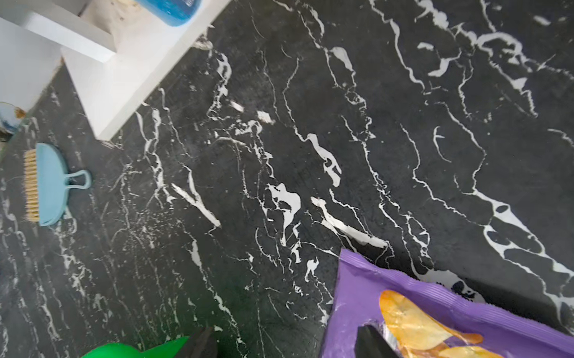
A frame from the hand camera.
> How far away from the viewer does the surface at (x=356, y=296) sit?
Estimated at 20.0 centimetres.
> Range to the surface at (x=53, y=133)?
It's 40.7 centimetres away.
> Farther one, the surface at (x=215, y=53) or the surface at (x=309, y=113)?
The surface at (x=215, y=53).
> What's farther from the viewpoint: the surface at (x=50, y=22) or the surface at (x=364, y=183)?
That would be the surface at (x=50, y=22).
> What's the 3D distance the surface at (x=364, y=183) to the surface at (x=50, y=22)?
Just about 34.5 centimetres.
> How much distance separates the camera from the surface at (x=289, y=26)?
The surface at (x=289, y=26) sits about 25.2 centimetres away.
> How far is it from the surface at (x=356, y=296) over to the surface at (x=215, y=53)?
About 26.7 centimetres.
